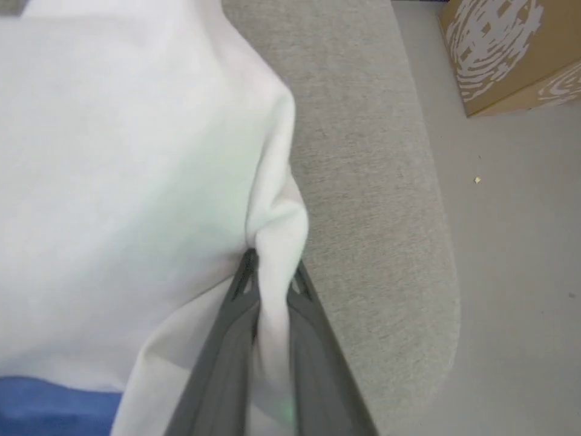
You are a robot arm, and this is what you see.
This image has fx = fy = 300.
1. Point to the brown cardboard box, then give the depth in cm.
<540, 48>, 48.4 cm
